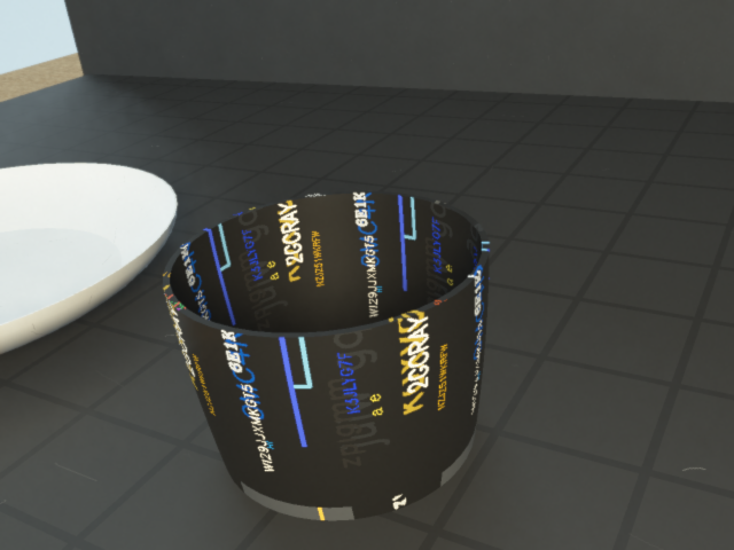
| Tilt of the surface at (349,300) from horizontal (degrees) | 84 |
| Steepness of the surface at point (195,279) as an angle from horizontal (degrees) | 87 |
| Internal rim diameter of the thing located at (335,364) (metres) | 0.115 |
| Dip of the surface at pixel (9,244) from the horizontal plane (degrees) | 0 |
